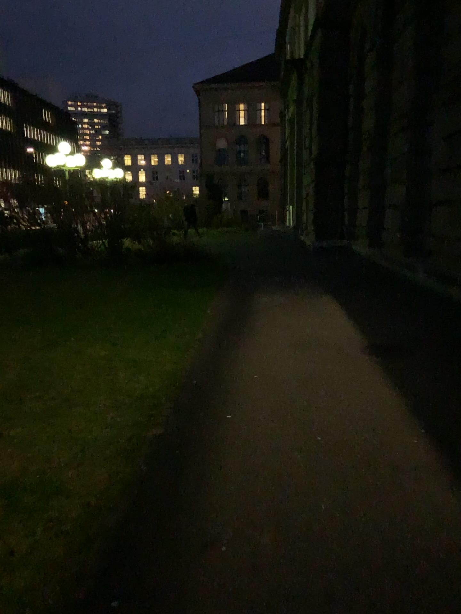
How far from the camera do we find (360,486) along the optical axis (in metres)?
2.64

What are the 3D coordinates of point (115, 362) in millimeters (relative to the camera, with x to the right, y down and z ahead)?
(-1044, 566, 4652)

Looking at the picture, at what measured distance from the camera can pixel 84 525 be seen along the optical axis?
239cm

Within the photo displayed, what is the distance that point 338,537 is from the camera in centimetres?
227

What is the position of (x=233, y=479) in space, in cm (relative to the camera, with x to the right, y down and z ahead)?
(2, 97, 275)

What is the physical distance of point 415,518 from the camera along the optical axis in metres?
2.38

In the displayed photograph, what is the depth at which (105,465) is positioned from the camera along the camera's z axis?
2.93 meters

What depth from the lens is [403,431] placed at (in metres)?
3.21

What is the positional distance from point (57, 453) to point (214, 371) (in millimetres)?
1682

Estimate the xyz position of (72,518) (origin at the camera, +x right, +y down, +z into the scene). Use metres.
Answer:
(-0.75, 1.04, 2.44)

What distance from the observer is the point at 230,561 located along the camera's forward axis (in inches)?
84.4

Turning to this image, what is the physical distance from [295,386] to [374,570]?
204 cm

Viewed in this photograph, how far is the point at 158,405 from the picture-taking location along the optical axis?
3.77 m

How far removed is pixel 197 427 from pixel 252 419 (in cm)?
38

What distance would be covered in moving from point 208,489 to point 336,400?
1.43 m

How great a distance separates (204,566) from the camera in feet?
6.96
